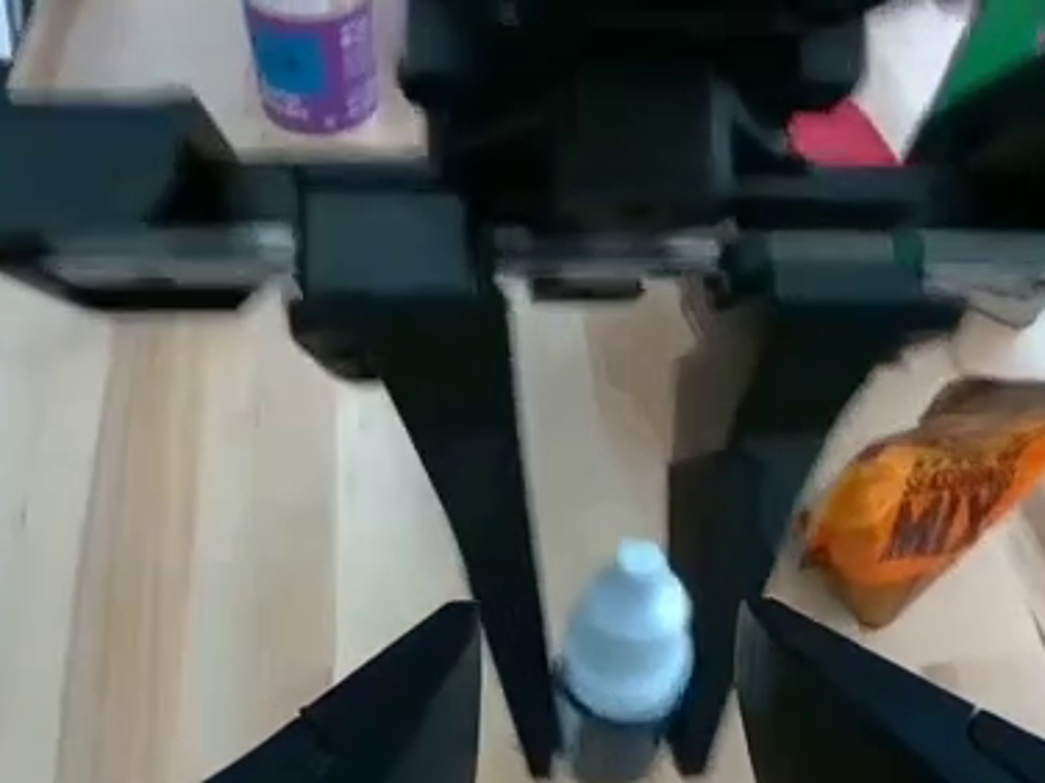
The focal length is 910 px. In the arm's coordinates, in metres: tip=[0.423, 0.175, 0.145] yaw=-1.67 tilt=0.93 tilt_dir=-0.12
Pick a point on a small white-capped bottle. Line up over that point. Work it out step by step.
Small white-capped bottle: pixel (623, 653)
Going straight down, the gripper lands at: (620, 684)
Gap right in the image ≈ 0.001 m
Gap up in the image ≈ 0.003 m
Image right, in the arm's axes = (cos(yaw), sin(yaw)) = (cos(-1.67), sin(-1.67)) = (-0.099, -0.995)
Image up, in the arm's axes = (-sin(yaw), cos(yaw)) = (0.995, -0.099)
Move = gap right × image right + gap up × image up = 0.001 × (-0.099, -0.995) + 0.003 × (0.995, -0.099) = (0.003, -0.001) m
Goal = tip + move = (0.423, 0.175) + (0.003, -0.001) = (0.426, 0.174) m
Distance to move = √(0.003² + (-0.001)²) = 0.003 m
Already lined up (within 0.02 m)? 0.003 < 0.02, so yes
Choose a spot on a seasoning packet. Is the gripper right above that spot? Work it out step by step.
Seasoning packet: pixel (940, 476)
Going straight down, the gripper lands at: (620, 684)
Gap right in the image ≈ 0.096 m
Gap up in the image ≈ 0.089 m
Image right, in the arm's axes = (cos(yaw), sin(yaw)) = (cos(-1.67), sin(-1.67)) = (-0.099, -0.995)
Image up, in the arm's axes = (-sin(yaw), cos(yaw)) = (0.995, -0.099)
Move = gap right × image right + gap up × image up = 0.096 × (-0.099, -0.995) + 0.089 × (0.995, -0.099) = (0.079, -0.104) m
Goal = tip + move = (0.423, 0.175) + (0.079, -0.104) = (0.502, 0.071) m
Distance to move = √(0.079² + (-0.104)²) = 0.131 m
Lined up (within 0.02 m)? 0.131 ≥ 0.02, so no
